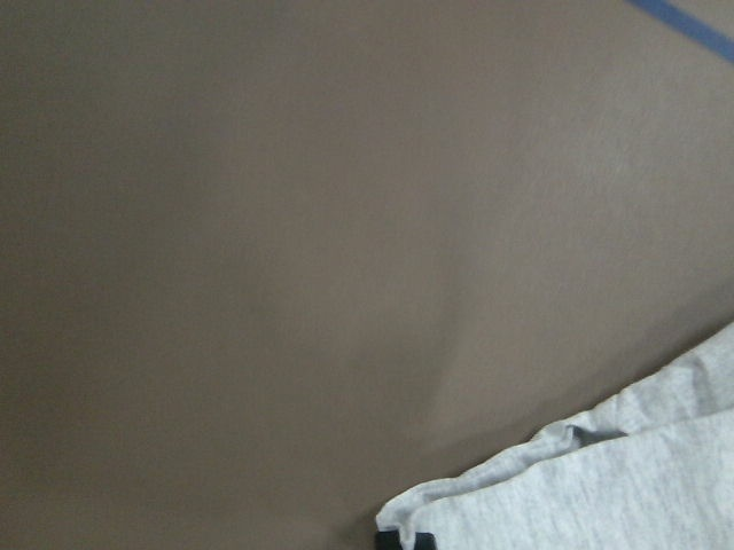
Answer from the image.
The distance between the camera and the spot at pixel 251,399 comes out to 17.4 centimetres.
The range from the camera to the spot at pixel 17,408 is 16.3 centimetres.
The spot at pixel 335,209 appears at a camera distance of 18.9 centimetres.
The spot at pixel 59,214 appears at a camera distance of 17.4 centimetres.
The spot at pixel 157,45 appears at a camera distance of 18.7 centimetres.
